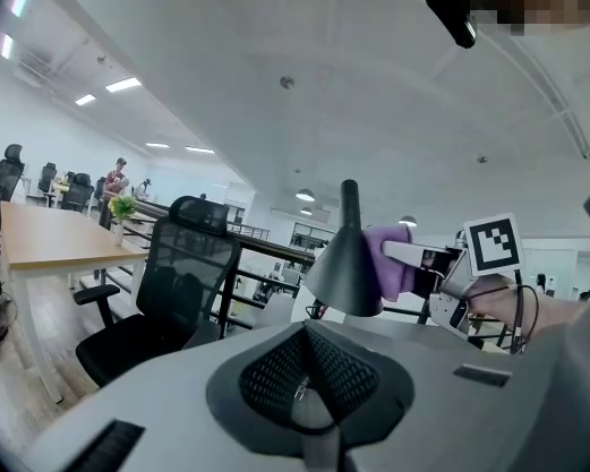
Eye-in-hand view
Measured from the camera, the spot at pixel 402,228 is 0.8 ft away.
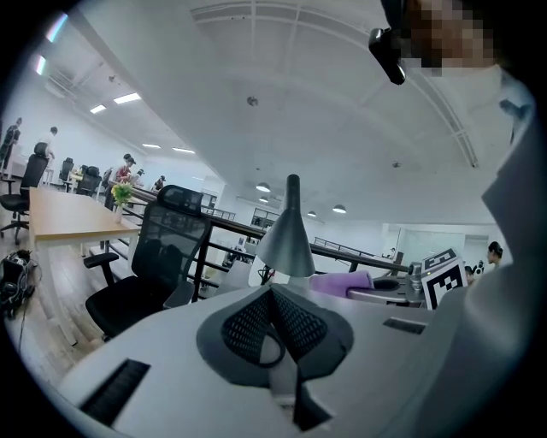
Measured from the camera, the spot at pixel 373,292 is 0.5 ft away.
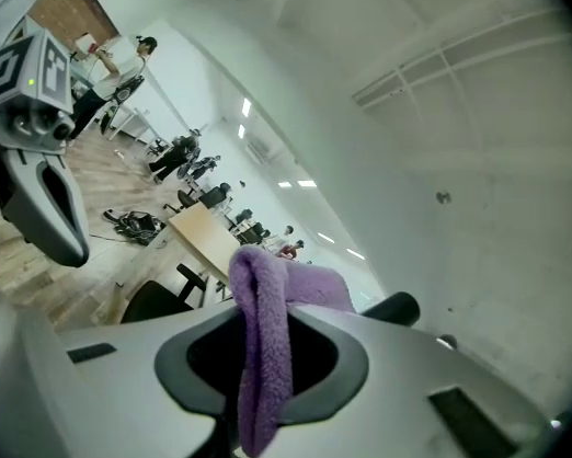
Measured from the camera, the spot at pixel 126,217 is 4.3 ft away.
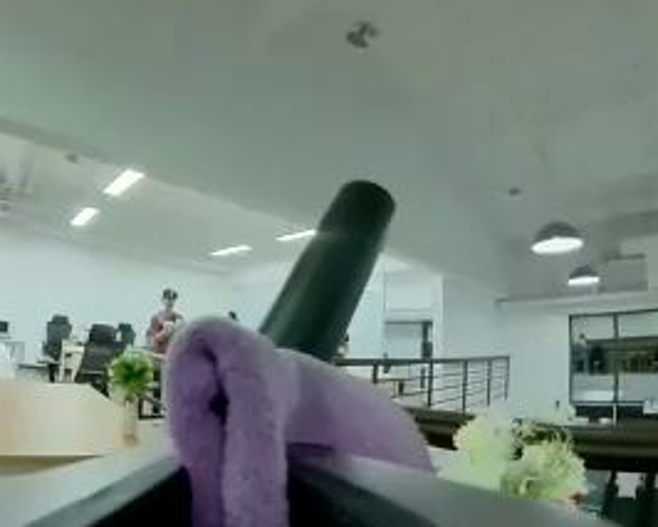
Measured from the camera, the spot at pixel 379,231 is 0.8 ft away.
